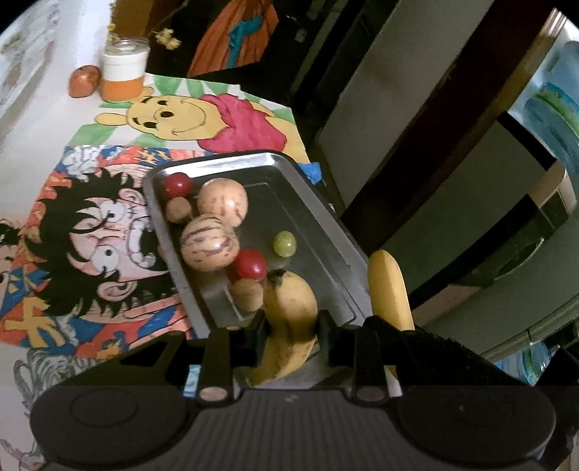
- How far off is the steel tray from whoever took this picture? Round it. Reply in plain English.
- From where the picture was taken, the steel tray is about 0.34 m away.
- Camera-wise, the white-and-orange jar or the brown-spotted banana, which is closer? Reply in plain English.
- Of the white-and-orange jar and the brown-spotted banana, the shallower in depth is the brown-spotted banana.
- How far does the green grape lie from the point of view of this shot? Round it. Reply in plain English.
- The z-distance from the camera to the green grape is 0.27 m.
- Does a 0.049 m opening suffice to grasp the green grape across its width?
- yes
